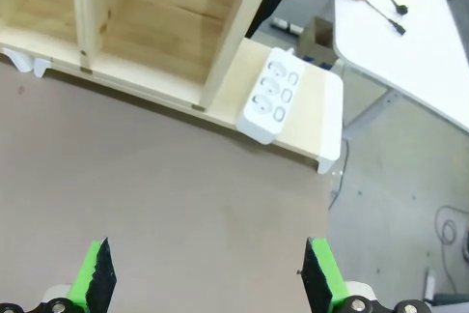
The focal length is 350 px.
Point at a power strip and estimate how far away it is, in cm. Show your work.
Pixel: (273, 92)
Edges: (253, 86), (292, 104)
Apparent span = sqrt((292 - 253)^2 + (104 - 86)^2) = 43 px
Real span ≈ 7.0 cm
Depth = focal length * real span / apparent span = 350 * 7.0 / 43 = 57.0 cm
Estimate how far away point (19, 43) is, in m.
0.51
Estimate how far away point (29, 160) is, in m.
0.51
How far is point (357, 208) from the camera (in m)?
1.70
